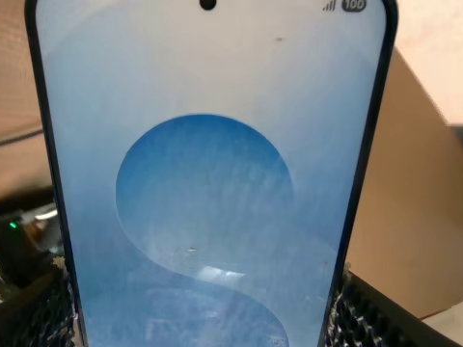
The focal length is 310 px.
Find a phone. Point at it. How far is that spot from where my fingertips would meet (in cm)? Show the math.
Where the fingertips would meet: at (203, 284), depth ≈ 9.5 cm
Phone: at (209, 95), depth ≈ 7.1 cm
Forward = object depth - fingertip depth = 7.1 - 9.5 = -2.4 cm
Right of the fingertips ≈ 0.2 cm
Down from the fingertips ≈ -5.1 cm
Total distance = √(forward² + right² + down²) = √((-2.4)² + 0.2² + (-5.1)²) = 5.6 cm
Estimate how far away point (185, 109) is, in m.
0.072
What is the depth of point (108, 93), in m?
0.072
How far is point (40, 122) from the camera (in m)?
0.299
